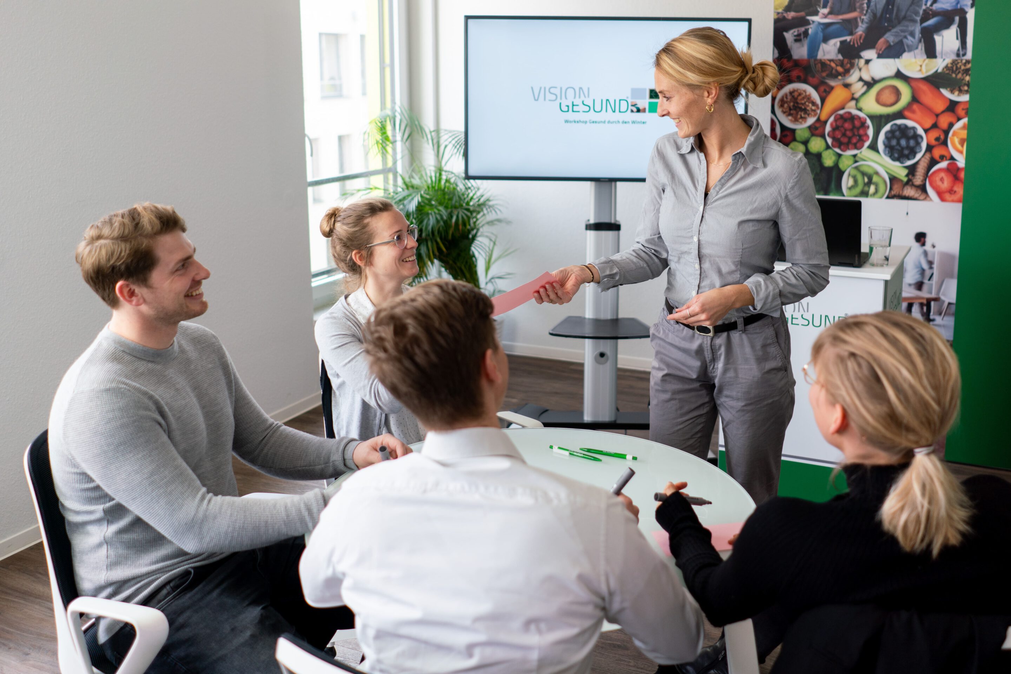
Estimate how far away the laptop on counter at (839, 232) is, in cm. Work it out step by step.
Edge pixels: (838, 198), (847, 266)
Actual size: about 25.0 cm
Size in pixels = sqrt((847 - 838)^2 + (266 - 198)^2) = 69 px
Focal length: about 860 px
Depth = focal length * actual size / size in pixels = 860 * 25.0 / 69 = 311.6 cm
